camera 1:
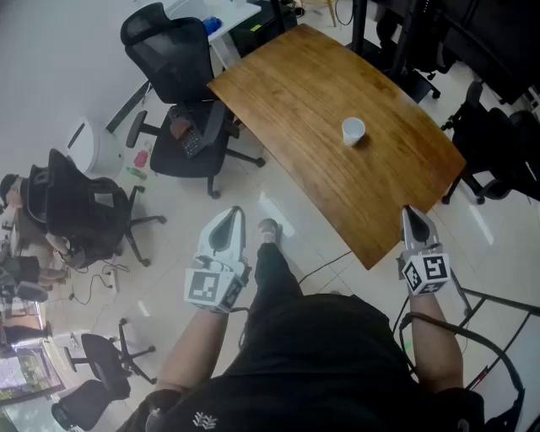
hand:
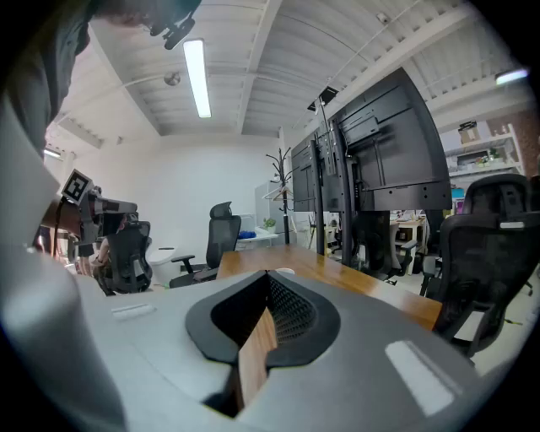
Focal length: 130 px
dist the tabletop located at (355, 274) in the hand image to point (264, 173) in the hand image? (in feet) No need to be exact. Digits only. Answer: 8
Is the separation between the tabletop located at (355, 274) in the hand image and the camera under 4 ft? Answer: Yes.
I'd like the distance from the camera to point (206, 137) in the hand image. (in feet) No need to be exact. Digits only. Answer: 8
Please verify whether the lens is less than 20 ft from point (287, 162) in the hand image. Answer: Yes.
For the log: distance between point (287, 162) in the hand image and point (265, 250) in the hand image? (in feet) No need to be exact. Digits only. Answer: 7
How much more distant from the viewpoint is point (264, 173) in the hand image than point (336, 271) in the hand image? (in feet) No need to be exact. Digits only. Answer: 7
